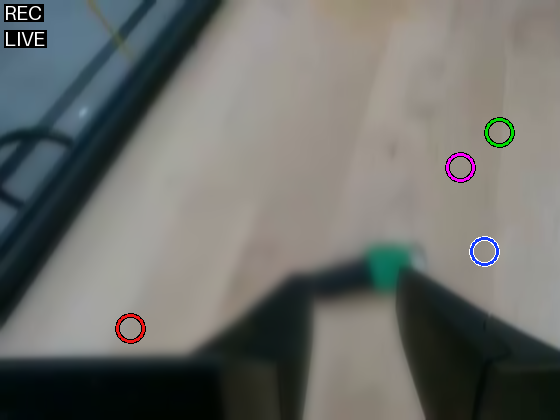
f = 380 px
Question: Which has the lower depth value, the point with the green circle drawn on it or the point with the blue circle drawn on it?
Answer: The point with the blue circle drawn on it

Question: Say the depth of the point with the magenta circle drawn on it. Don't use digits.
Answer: Twenty-three centimetres

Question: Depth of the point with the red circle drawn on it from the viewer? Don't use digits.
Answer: Twenty-one centimetres

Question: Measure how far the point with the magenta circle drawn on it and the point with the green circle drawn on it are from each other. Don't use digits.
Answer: Four centimetres

